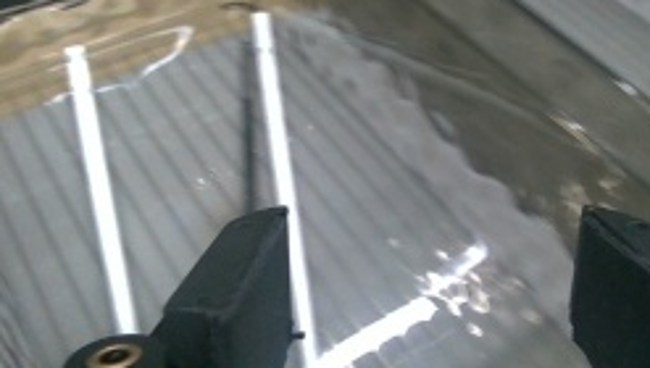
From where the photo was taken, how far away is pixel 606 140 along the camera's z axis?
0.571 feet

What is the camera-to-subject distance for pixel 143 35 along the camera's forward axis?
283mm

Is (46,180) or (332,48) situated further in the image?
(332,48)

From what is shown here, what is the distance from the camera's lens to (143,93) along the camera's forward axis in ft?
0.87

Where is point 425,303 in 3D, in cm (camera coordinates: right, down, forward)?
(3.6, 4.3, 20.1)

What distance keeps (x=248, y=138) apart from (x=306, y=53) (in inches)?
2.16

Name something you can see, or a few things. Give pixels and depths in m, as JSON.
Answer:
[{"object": "chopsticks", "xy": [277, 174], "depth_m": 0.236}]

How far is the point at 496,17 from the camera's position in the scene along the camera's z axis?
195 millimetres

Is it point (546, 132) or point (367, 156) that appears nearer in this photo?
point (546, 132)

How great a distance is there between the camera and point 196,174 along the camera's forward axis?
0.776ft

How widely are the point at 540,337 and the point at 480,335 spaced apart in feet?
0.07

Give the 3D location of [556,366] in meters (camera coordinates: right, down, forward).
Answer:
(0.079, 0.063, 0.186)

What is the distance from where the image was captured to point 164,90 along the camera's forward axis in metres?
0.27

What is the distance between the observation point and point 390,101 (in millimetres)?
239

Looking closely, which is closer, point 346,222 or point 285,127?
point 346,222

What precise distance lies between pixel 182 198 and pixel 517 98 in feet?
0.43

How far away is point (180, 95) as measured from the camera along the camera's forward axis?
0.863ft
